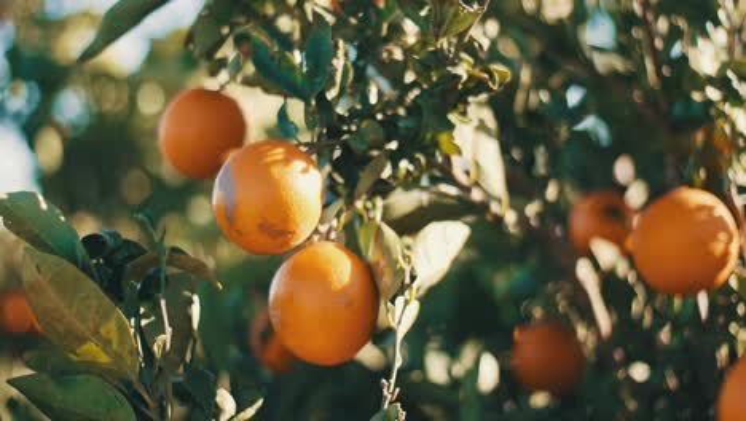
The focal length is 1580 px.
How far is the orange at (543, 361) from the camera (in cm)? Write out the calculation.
Endpoints: (510, 358), (584, 358)
Actual size ≈ 6.4 cm
Size in pixels = 584 − 510 = 74 px
Depth = focal length × actual size / size in pixels = 1580 × 6.4 / 74 = 136.6 cm
